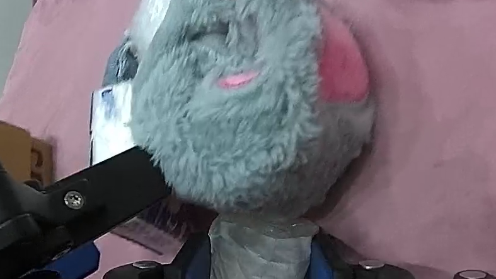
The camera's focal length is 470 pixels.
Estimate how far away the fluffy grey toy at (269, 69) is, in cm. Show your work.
Actual size ≈ 6.7 cm
Edges: (181, 196), (318, 0)
Size in the image = √((318 − 181)² + (196 − 0)²) = 239 px
Distance from the camera = focal length × actual size ÷ size in the image = 470 × 6.7 ÷ 239 = 13.2 cm
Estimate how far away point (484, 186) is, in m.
0.125
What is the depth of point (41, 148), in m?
0.317
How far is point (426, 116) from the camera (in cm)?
14.5
